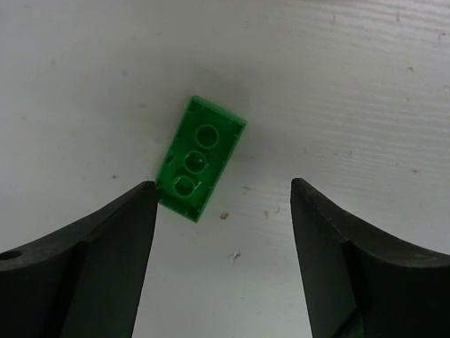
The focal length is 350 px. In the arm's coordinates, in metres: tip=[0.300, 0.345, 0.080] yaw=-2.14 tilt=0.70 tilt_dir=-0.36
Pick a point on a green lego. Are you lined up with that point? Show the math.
Green lego: pixel (209, 133)
Going straight down, the gripper lands at: (241, 159)
Error right in the image ~ -0.016 m
Error up in the image ~ 0.016 m
Image right, in the arm's axes = (cos(yaw), sin(yaw)) = (cos(-2.14), sin(-2.14)) = (-0.539, -0.842)
Image up, in the arm's axes = (-sin(yaw), cos(yaw)) = (0.842, -0.539)
Move = error right * image right + error up * image up = -0.016 * (-0.539, -0.842) + 0.016 * (0.842, -0.539) = (0.022, 0.005) m
New position = tip + move = (0.300, 0.345) + (0.022, 0.005) = (0.322, 0.350) m
Distance to move = sqrt(0.022**2 + 0.005**2) = 0.023 m
Lined up (within 0.02 m)? 0.023 >= 0.02, so no
